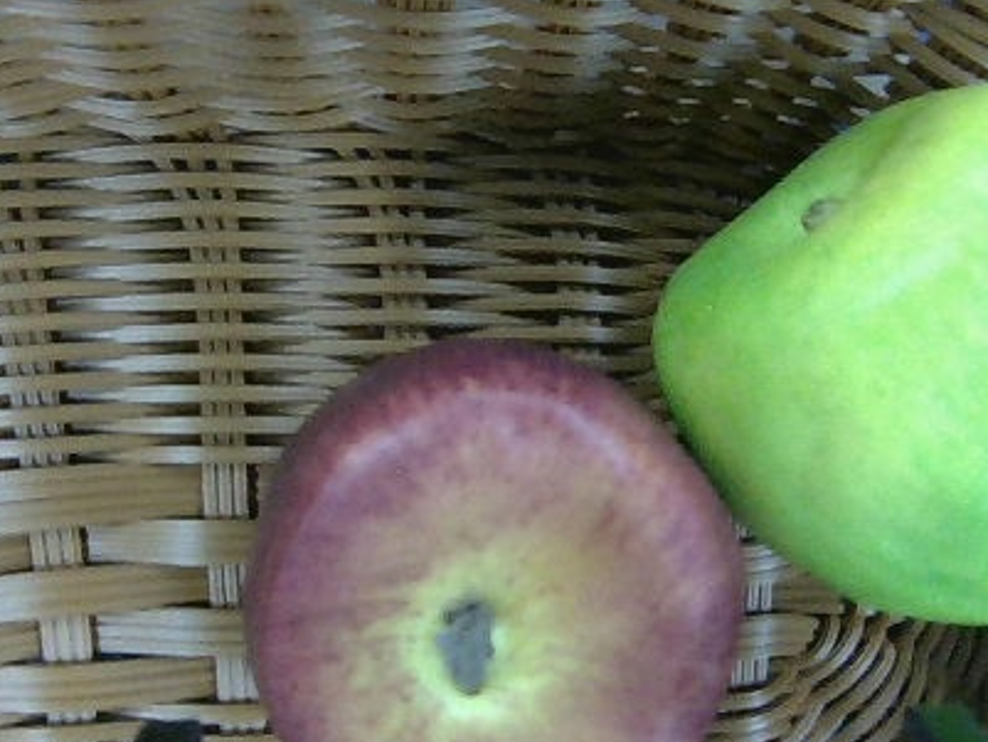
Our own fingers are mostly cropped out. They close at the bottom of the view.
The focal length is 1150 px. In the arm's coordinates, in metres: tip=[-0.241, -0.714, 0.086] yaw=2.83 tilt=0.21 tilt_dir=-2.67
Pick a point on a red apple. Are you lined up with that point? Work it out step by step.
Red apple: pixel (494, 602)
Spot straight below the gripper: (545, 738)
Gap right in the image ~ -0.007 m
Gap up in the image ~ 0.020 m
Image right, in the arm's axes = (cos(yaw), sin(yaw)) = (cos(2.83), sin(2.83)) = (-0.952, 0.307)
Image up, in the arm's axes = (-sin(yaw), cos(yaw)) = (-0.307, -0.952)
Move = gap right * image right + gap up * image up = -0.007 * (-0.952, 0.307) + 0.020 * (-0.307, -0.952) = (0.001, -0.021) m
New position = tip + move = (-0.241, -0.714) + (0.001, -0.021) = (-0.240, -0.735) m
Length of the move = sqrt(0.001**2 + (-0.021)**2) = 0.021 m
Lined up (within 0.02 m)? 0.021 >= 0.02, so no
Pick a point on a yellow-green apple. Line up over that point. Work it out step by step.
Yellow-green apple: pixel (949, 353)
Spot straight below the gripper: (545, 738)
Gap right in the image ~ 0.058 m
Gap up in the image ~ 0.052 m
Image right, in the arm's axes = (cos(yaw), sin(yaw)) = (cos(2.83), sin(2.83)) = (-0.952, 0.307)
Image up, in the arm's axes = (-sin(yaw), cos(yaw)) = (-0.307, -0.952)
Move = gap right * image right + gap up * image up = 0.058 * (-0.952, 0.307) + 0.052 * (-0.307, -0.952) = (-0.071, -0.032) m
New position = tip + move = (-0.241, -0.714) + (-0.071, -0.032) = (-0.312, -0.746) m
Length of the move = sqrt((-0.071)**2 + (-0.032)**2) = 0.078 m
Lined up before the move (within 0.02 m)? 0.078 >= 0.02, so no
